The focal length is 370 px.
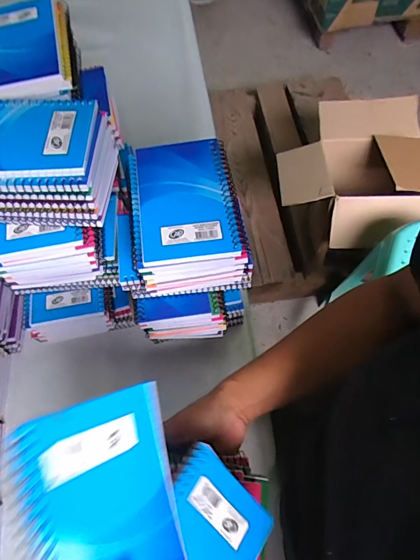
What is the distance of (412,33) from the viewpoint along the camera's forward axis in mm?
2070

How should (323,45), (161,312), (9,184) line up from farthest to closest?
(323,45) > (161,312) > (9,184)

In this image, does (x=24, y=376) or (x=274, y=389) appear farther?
(x=24, y=376)

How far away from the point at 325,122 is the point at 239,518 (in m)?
1.13

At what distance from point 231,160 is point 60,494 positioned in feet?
4.68

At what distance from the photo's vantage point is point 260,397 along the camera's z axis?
350mm

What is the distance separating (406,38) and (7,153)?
2.50 meters

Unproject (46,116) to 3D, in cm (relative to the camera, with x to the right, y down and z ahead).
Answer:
(-13.6, -13.5, 30.8)

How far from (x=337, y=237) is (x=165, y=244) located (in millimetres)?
819

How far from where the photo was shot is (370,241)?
3.337ft

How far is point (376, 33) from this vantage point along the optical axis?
2027mm

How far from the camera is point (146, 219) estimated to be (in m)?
0.32

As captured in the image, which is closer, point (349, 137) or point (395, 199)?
point (395, 199)

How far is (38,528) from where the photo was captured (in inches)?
6.87

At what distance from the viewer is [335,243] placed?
3.386 ft

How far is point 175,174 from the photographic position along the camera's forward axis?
340mm

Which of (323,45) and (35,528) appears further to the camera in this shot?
(323,45)

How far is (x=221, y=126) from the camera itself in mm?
1540

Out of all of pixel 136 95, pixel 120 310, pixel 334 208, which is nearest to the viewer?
pixel 120 310

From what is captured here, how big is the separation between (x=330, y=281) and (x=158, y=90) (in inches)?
33.56

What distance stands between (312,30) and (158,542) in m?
2.41

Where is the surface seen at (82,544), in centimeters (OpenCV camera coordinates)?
(-6.6, 13.7, 18.5)

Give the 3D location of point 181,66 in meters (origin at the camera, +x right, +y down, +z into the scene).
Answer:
(-0.064, -0.475, 0.840)
